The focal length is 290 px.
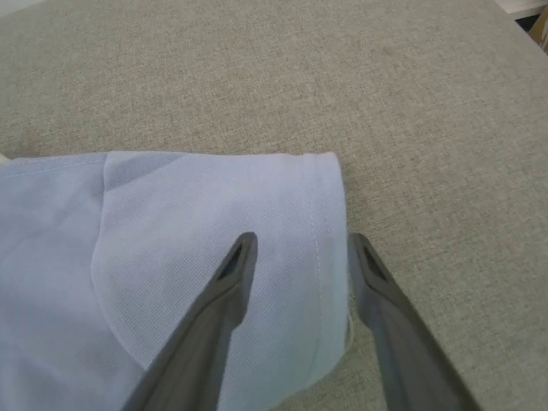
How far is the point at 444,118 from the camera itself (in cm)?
17.3

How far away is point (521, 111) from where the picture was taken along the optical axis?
0.565 ft

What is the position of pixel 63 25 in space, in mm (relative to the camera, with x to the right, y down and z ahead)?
(-186, -160, 259)

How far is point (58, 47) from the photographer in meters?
0.242

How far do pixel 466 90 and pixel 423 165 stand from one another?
0.238 feet

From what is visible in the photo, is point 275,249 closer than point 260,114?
Yes

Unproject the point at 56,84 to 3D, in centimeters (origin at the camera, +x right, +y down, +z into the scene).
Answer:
(-16.0, -8.9, 22.0)

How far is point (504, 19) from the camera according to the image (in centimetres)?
20.9

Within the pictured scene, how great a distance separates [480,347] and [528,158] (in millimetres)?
119

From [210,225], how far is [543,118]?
0.223m

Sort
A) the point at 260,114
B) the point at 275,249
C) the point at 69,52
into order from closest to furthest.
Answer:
the point at 275,249
the point at 260,114
the point at 69,52

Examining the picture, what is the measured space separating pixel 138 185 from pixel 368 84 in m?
0.156

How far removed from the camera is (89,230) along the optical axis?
0.142m

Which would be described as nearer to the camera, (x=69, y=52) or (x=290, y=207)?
(x=290, y=207)

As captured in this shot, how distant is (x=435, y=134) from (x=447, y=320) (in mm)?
110

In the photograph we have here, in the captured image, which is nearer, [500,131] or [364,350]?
[364,350]

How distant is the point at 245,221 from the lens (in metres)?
0.133

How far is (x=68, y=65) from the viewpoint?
22.8cm

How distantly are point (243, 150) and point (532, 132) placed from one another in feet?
0.613

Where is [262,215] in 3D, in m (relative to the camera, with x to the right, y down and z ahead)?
(-0.005, 0.005, 0.133)

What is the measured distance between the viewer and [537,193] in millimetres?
151

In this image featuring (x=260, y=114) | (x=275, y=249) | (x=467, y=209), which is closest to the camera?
(x=275, y=249)

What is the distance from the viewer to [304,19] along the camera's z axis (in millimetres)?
220
